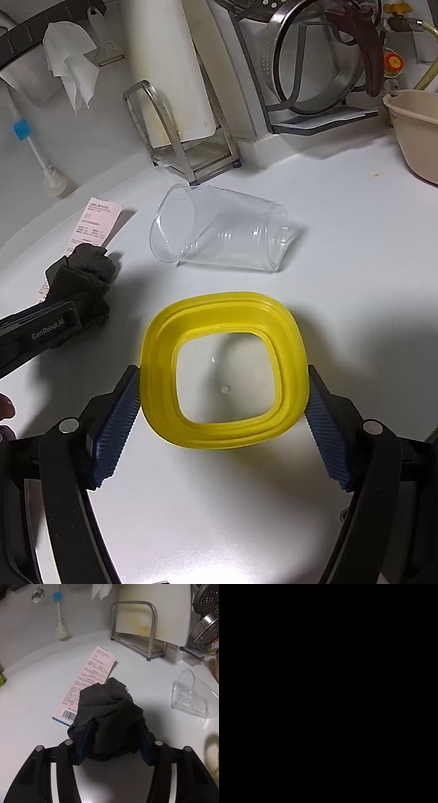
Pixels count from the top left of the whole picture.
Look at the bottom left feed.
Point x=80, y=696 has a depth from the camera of 13.7 cm.
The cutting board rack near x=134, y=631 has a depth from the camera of 27.5 cm.
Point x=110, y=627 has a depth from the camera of 36.3 cm.
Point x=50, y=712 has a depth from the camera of 16.0 cm.
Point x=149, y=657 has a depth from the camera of 26.1 cm.
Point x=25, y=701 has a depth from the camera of 17.9 cm.
